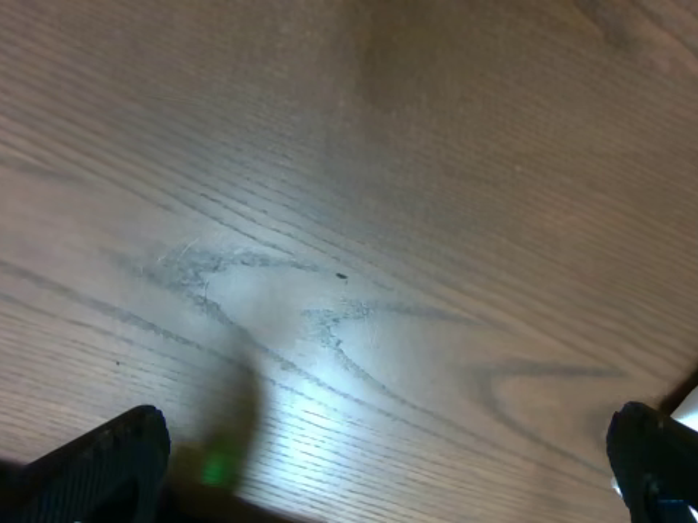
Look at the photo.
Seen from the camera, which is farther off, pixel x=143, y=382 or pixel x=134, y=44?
pixel x=143, y=382

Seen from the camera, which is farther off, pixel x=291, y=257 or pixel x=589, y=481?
pixel x=589, y=481

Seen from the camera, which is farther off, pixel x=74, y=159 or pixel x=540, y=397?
pixel x=540, y=397

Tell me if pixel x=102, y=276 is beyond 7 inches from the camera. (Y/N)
Y

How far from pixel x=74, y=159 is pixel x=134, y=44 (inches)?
about 2.8 inches

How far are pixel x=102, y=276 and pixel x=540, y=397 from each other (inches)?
about 11.6 inches

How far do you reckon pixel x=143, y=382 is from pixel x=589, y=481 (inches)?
about 12.9 inches

